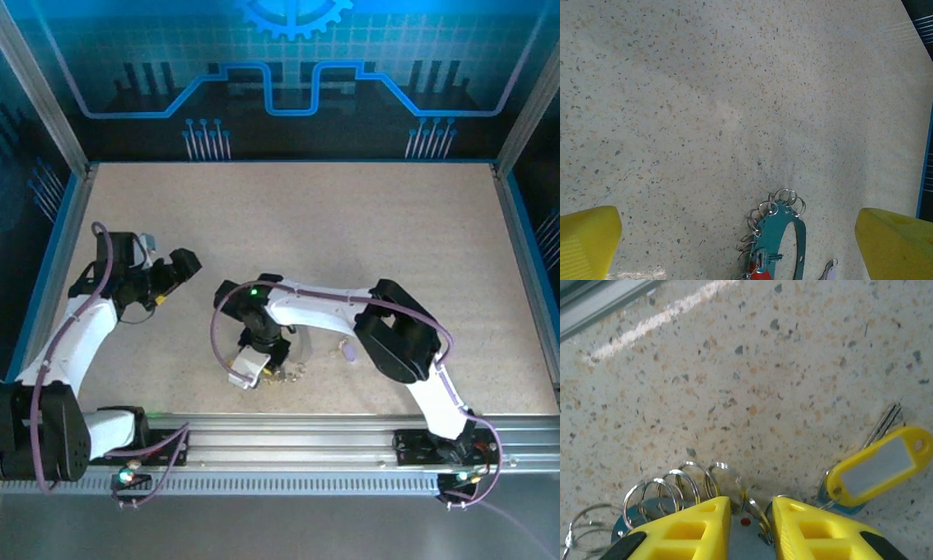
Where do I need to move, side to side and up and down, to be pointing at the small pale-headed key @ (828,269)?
14.5cm to the right, 29.3cm down
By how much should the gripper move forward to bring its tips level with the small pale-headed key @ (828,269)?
17.1cm
